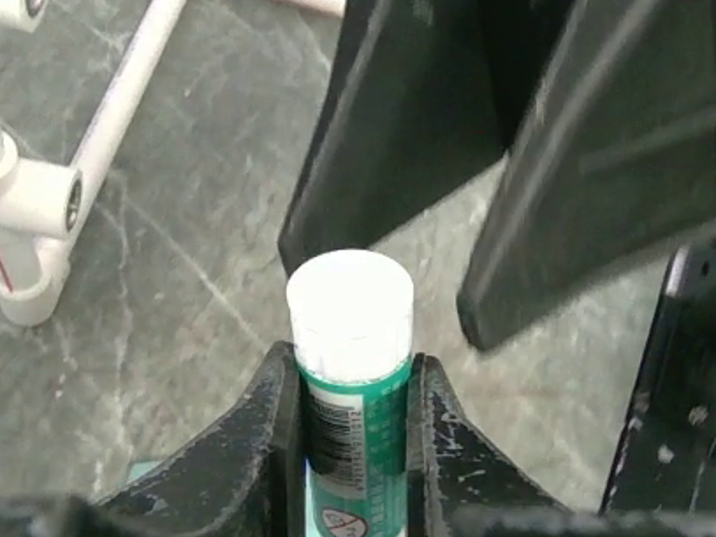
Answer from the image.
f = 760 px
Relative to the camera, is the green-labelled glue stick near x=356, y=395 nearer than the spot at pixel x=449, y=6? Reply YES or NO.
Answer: YES
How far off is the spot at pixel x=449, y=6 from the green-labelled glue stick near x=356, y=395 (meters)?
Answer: I get 0.112 meters.
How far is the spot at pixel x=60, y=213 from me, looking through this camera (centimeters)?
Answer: It's about 38.5 centimeters away.
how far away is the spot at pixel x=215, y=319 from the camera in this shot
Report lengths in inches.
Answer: Depth: 21.4 inches.
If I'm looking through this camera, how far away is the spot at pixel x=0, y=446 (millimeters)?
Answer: I'd estimate 472 millimeters.
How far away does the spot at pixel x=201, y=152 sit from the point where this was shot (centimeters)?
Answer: I'd say 61.4 centimeters.
